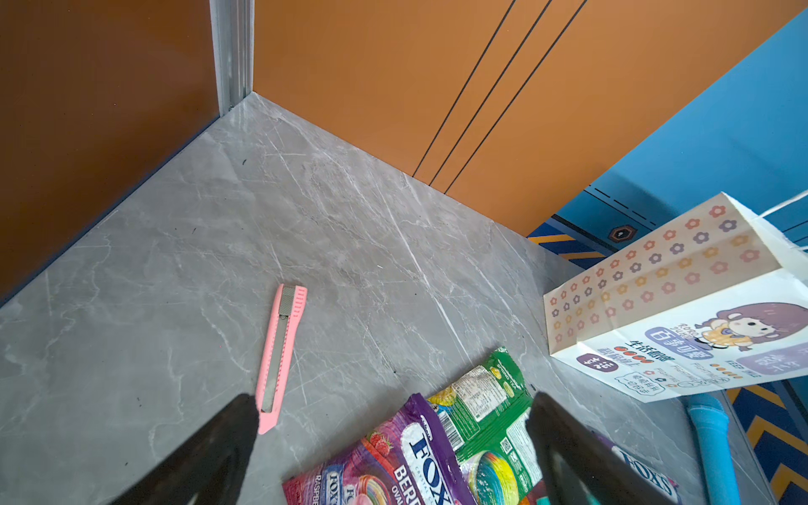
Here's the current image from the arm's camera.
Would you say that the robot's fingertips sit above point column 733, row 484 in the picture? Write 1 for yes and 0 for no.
1
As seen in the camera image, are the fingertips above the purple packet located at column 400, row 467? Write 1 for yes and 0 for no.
1
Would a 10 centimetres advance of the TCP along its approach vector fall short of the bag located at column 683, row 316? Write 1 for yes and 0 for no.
1
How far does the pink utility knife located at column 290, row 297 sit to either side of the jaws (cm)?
left by 11.7
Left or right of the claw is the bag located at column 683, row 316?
right
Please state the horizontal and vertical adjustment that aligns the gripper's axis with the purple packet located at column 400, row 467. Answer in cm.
right by 0.8, down by 20.0
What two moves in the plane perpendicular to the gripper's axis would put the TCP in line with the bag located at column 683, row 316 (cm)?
right by 34.5, down by 13.0
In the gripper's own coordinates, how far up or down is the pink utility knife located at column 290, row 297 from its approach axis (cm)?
down by 10.9
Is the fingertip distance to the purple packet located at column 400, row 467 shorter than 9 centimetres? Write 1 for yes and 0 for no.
0
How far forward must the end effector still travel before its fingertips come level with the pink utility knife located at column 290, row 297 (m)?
0.212
